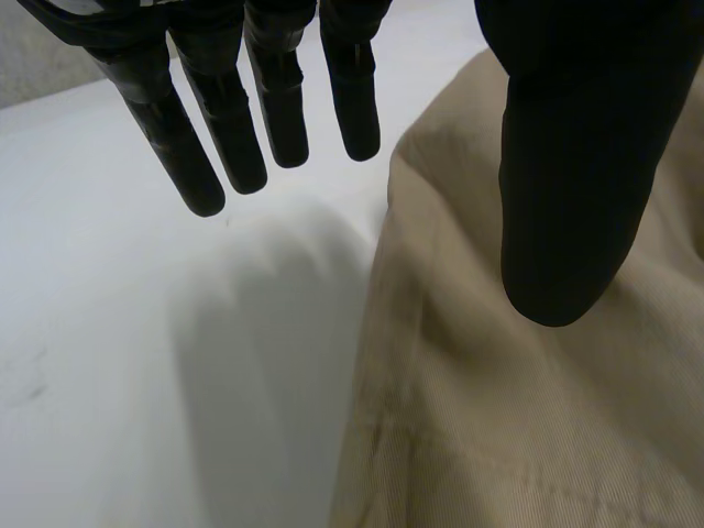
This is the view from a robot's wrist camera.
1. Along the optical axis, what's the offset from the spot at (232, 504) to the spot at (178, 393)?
Estimated 1.3 inches.
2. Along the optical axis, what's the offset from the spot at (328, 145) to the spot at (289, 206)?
Estimated -2.1 inches.
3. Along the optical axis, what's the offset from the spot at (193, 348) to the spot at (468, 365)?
Estimated -1.2 inches.
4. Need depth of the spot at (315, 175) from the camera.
Approximately 10.7 inches.
